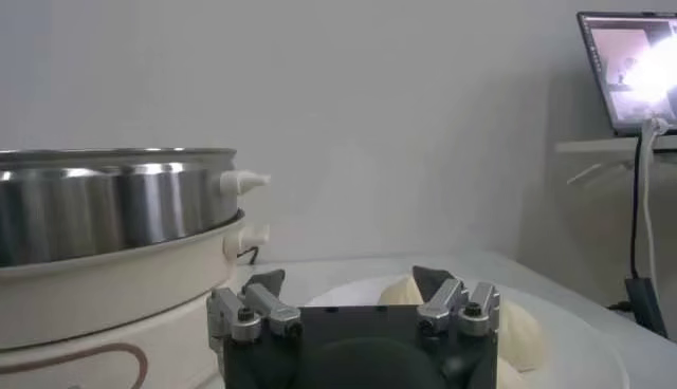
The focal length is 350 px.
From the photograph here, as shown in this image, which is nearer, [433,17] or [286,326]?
[286,326]

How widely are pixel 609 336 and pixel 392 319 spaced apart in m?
0.372

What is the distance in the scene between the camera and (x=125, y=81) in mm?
654

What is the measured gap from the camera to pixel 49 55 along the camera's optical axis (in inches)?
24.98

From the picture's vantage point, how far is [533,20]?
733 mm

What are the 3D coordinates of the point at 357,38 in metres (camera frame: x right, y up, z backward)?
(0.032, 0.322, -0.690)

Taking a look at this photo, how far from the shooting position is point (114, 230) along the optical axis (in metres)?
0.255

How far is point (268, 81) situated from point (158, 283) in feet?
1.645

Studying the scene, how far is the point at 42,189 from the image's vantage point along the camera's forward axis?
0.788 ft

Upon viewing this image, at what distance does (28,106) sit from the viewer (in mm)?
644

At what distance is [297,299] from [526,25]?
0.724 metres

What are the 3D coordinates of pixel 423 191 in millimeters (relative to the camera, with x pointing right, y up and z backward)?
(175, 19, -736)

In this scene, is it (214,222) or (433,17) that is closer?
(214,222)

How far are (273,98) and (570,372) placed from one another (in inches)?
24.30

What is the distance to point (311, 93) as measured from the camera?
2.269ft

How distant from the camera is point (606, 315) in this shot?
1.412 feet

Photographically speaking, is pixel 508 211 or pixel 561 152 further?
pixel 508 211

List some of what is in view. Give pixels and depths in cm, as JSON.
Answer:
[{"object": "laptop screen", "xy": [632, 67], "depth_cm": 63.8}]
